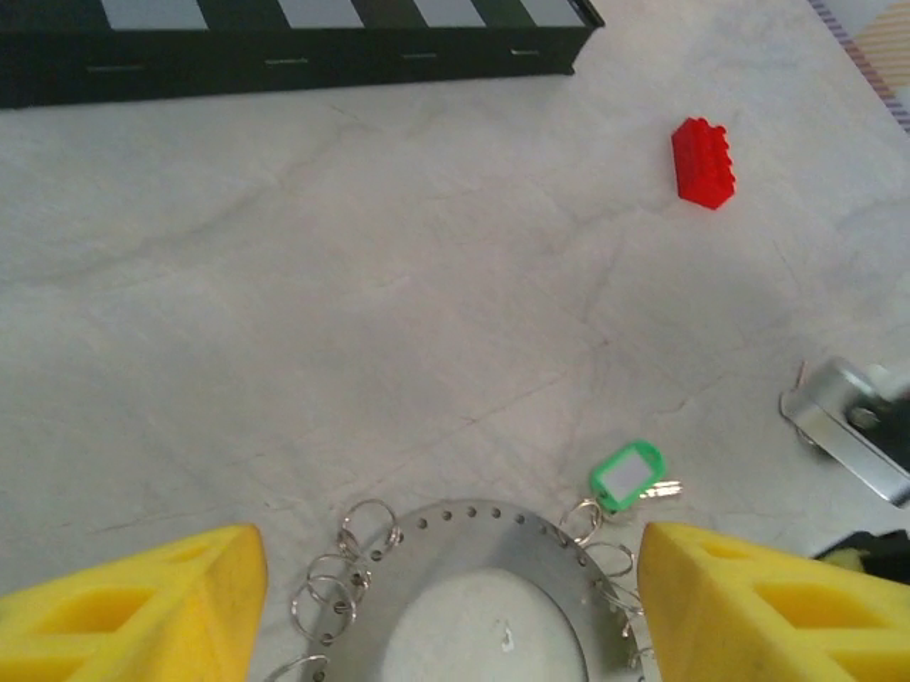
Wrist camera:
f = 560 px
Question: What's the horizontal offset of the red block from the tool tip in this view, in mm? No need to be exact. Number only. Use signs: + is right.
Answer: 176

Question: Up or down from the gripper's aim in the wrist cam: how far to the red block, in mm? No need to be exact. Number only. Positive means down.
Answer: -4

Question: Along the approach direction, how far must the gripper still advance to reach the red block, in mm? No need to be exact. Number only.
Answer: 318

